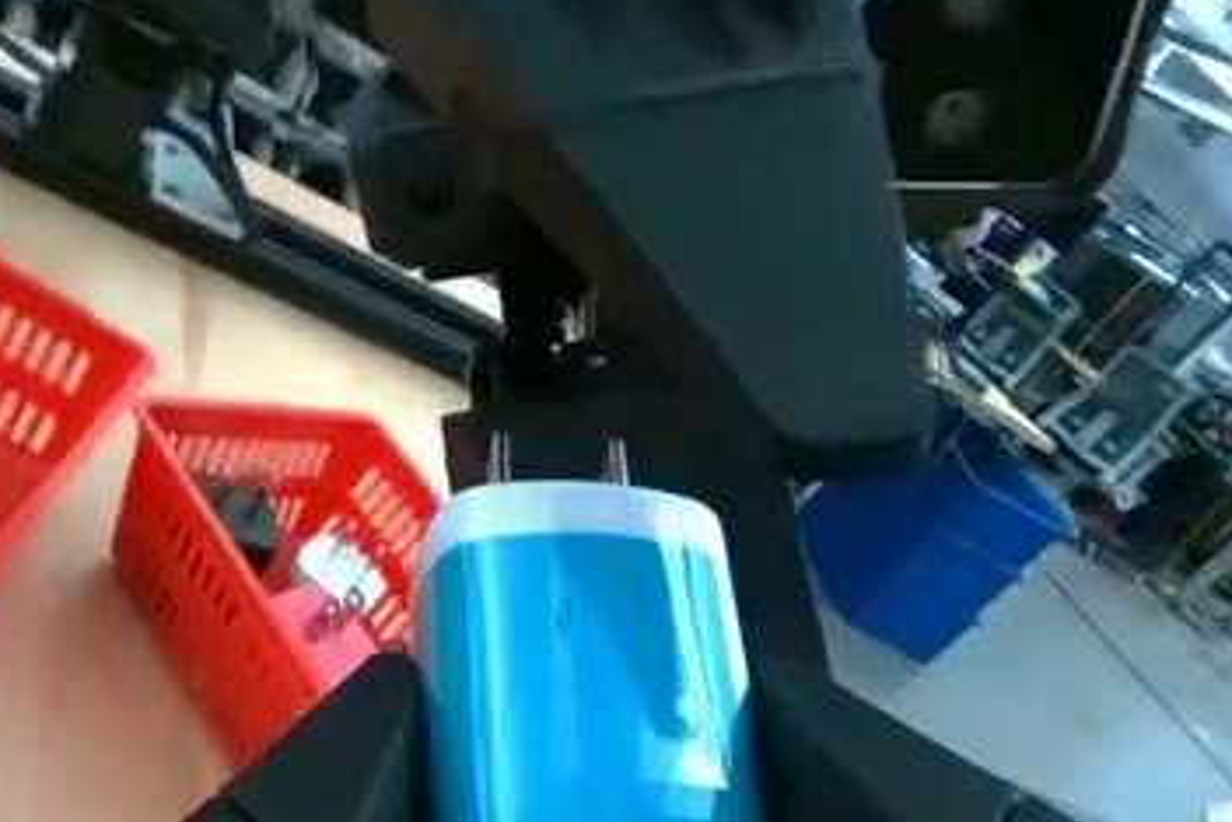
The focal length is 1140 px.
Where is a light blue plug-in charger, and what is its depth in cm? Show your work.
Pixel: (582, 711)
Opposite edges: (425, 701), (750, 701)
Size in pixels = 750 - 425 = 325 px
Physical size ≈ 2.7 cm
Distance = focal length · physical size / size in pixels = 1140 · 2.7 / 325 = 9.5 cm
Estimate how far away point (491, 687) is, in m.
0.09
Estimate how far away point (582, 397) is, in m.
0.16
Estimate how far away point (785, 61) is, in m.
0.10
